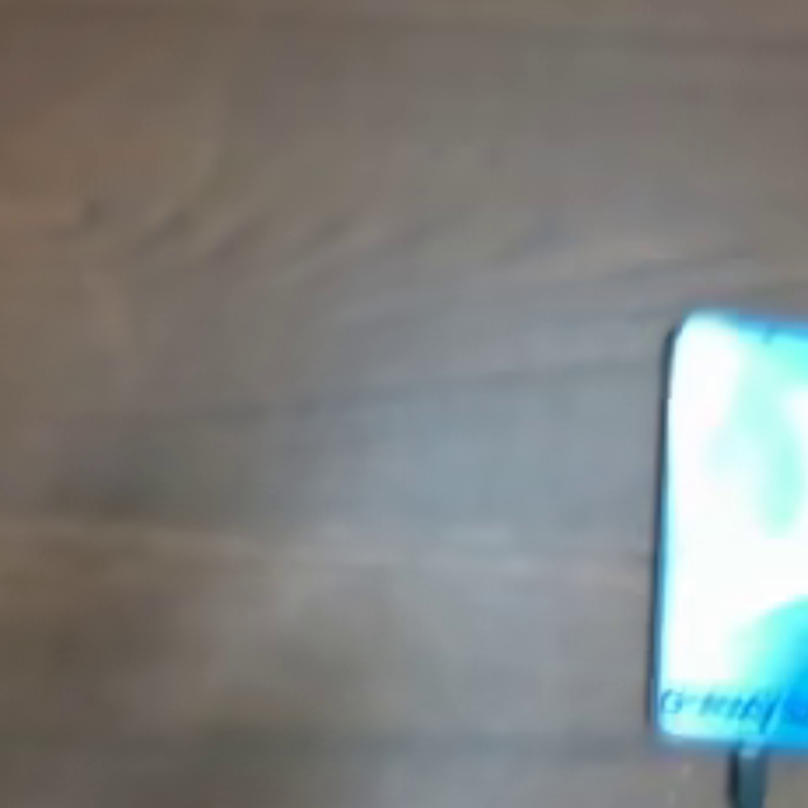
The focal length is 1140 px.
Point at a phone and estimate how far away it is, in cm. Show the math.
Pixel: (757, 631)
Endpoints: (751, 745), (767, 319)
Size in the image = sqrt((767 - 751)^2 + (745 - 319)^2) = 426 px
Actual size: about 16.0 cm
Depth = focal length * actual size / size in the image = 1140 * 16.0 / 426 = 42.8 cm
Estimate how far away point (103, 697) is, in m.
0.401
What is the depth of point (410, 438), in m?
0.431
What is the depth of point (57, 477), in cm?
41.5
